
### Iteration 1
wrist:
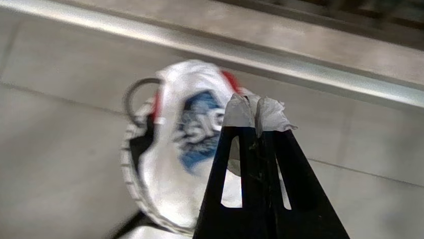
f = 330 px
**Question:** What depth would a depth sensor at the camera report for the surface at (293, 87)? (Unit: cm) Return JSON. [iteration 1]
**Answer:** {"estimate_cm": 111.9}


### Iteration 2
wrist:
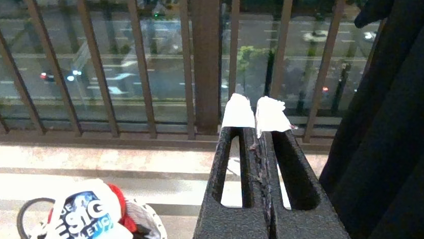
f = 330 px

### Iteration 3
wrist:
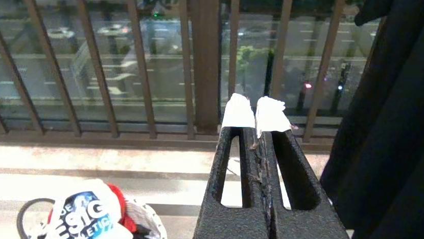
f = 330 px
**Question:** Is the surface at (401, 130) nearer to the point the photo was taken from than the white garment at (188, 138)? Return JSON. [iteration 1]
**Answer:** {"estimate": false}

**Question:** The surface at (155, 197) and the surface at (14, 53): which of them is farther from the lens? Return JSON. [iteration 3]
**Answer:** {"estimate": "surface at (155, 197)"}

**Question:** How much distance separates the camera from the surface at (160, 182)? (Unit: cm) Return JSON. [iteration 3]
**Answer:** {"estimate_cm": 118.7}

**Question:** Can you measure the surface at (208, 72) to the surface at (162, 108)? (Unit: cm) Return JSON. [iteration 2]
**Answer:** {"estimate_cm": 24.4}

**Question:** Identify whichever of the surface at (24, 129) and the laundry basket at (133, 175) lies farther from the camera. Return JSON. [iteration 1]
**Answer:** {"estimate": "surface at (24, 129)"}

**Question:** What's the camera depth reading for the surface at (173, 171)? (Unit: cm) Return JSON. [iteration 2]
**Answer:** {"estimate_cm": 109.9}

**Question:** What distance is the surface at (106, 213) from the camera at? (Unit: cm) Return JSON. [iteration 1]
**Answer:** {"estimate_cm": 108.4}

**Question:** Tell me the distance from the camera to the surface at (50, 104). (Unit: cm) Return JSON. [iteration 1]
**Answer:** {"estimate_cm": 113.9}

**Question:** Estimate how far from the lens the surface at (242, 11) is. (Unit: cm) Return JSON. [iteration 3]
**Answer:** {"estimate_cm": 86.4}

